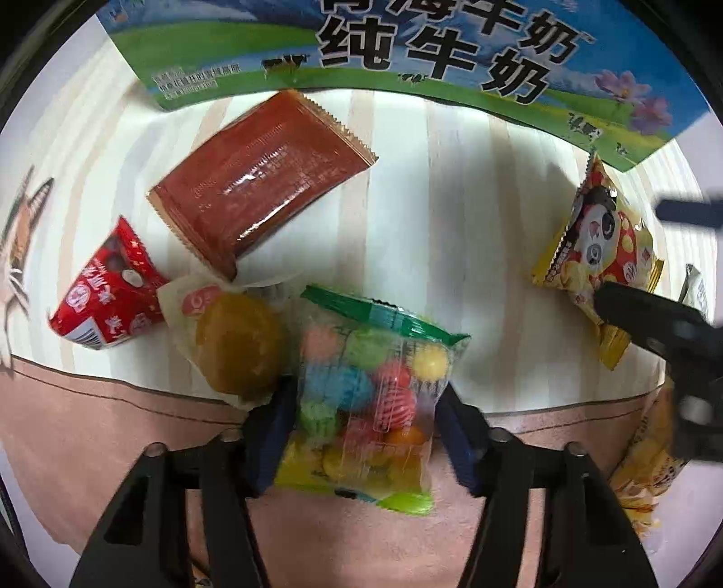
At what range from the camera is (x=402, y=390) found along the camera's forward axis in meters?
0.092

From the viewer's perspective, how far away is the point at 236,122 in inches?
4.37

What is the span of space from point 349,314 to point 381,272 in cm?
2.8

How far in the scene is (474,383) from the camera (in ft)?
0.384

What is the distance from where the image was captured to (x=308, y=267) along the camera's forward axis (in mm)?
114

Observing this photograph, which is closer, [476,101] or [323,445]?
[323,445]

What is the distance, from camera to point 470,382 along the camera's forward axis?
11.7 cm

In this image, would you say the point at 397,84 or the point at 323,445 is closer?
the point at 323,445

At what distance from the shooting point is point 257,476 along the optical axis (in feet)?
0.200

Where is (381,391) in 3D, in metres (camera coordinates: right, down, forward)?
(0.007, 0.030, 0.092)

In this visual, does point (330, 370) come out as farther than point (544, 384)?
No

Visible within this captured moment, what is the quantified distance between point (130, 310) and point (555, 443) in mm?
242

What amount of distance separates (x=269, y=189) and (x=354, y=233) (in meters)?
0.044

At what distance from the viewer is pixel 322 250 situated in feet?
0.378

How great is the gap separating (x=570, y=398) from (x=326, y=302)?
0.478ft

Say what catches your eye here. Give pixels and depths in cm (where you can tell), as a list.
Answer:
- striped cloth (452,204): 12.1 cm
- wrapped round cake (240,344)
- clear candy bag (371,389)
- red packet (109,294)
- red-brown packet (262,181): 11.2 cm
- panda bag (597,244): 8.5 cm

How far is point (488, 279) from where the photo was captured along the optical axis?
120 millimetres

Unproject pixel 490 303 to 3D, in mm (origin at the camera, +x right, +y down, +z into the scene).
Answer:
(59, -1, 119)
